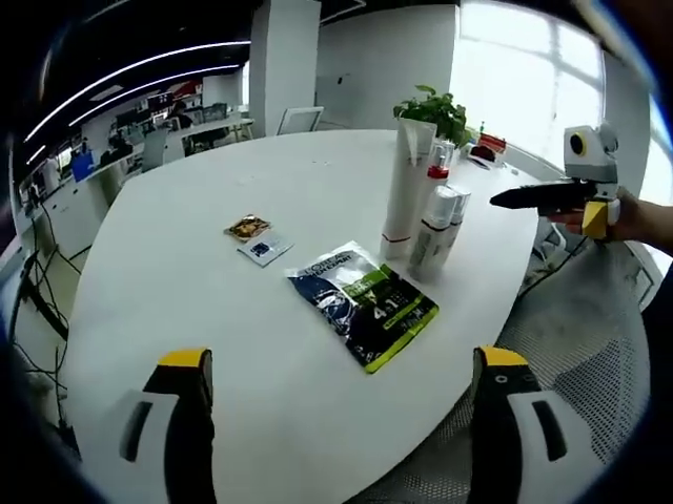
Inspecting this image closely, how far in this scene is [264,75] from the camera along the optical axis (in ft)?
6.337

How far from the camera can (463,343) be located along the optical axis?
0.685 feet

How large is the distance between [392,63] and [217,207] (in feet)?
9.638

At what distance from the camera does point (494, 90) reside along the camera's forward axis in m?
1.409

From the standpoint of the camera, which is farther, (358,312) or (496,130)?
(496,130)

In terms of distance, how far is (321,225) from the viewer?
1.212 ft

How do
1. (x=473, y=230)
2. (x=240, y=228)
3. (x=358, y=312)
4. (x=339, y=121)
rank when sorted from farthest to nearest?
(x=339, y=121) > (x=473, y=230) > (x=240, y=228) > (x=358, y=312)

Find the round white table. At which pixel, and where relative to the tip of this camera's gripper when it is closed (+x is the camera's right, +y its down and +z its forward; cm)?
(179, 284), offset (-22.0, -0.5, 11.9)

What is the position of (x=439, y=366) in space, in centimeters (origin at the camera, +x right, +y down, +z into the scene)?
(9.9, 11.8, 18.9)

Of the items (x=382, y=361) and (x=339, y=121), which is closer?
(x=382, y=361)

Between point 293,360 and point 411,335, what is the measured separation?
0.124 meters

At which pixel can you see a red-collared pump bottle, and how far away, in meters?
[437, 168], 0.254 meters

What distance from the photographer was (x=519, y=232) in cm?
42.4

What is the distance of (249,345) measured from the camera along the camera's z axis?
0.196 meters

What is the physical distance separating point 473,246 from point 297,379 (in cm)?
35.8

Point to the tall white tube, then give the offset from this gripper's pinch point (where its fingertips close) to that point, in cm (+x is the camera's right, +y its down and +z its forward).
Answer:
(405, 189), offset (7.7, -12.2, 12.1)

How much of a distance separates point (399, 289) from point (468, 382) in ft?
0.466

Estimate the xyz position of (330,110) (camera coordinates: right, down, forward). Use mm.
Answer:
(-179, -2262, 3067)

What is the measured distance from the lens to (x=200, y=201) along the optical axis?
42.8 cm

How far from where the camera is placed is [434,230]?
0.232 metres

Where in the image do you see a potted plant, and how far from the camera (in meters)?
[429, 105], 0.778 meters
